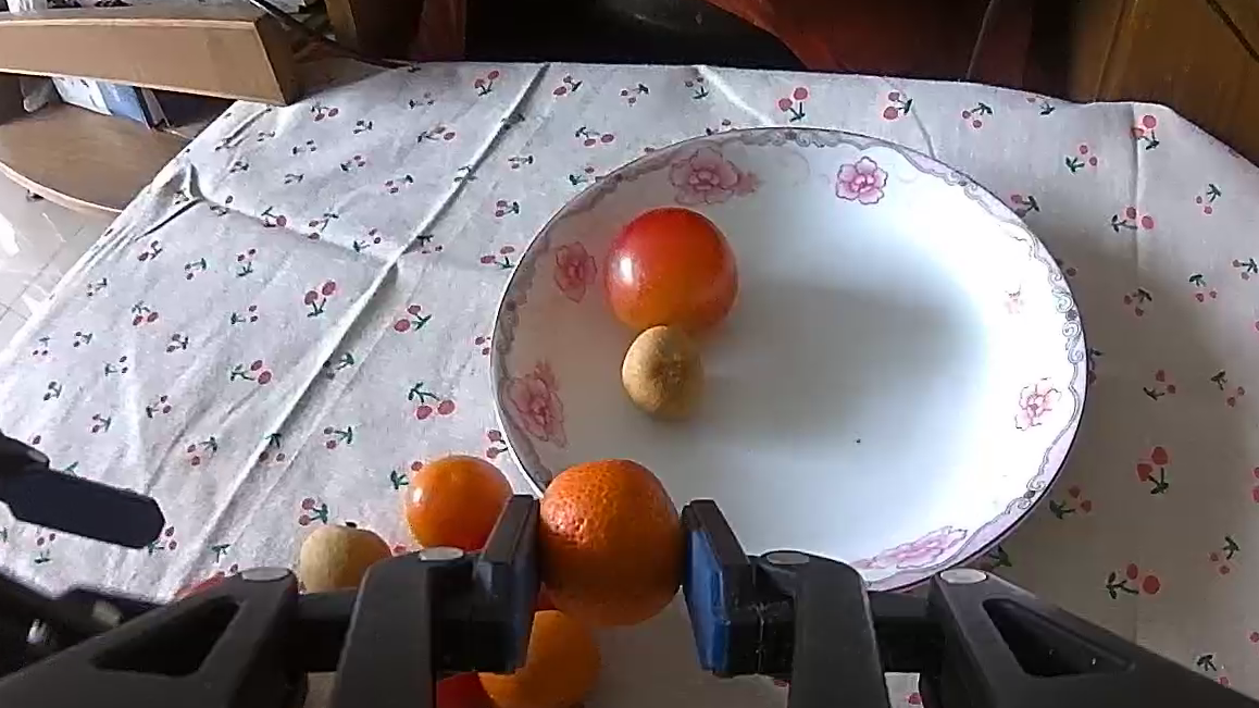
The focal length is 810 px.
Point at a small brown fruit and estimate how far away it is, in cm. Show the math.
Location: (661, 371)
Endpoints: (661, 325), (661, 418)
Size in pixels = 418 - 325 = 93 px
True size ≈ 2.8 cm
Depth = focal length * true size / size in pixels = 810 * 2.8 / 93 = 24.4 cm
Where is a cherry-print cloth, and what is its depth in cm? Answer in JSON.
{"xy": [297, 324], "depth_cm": 31.0}
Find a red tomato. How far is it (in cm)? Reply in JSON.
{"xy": [670, 268], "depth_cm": 24.9}
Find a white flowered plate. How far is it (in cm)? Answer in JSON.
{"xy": [959, 466], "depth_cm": 22.1}
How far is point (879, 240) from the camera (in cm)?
28.2
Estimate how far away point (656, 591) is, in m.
0.129
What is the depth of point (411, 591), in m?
0.088
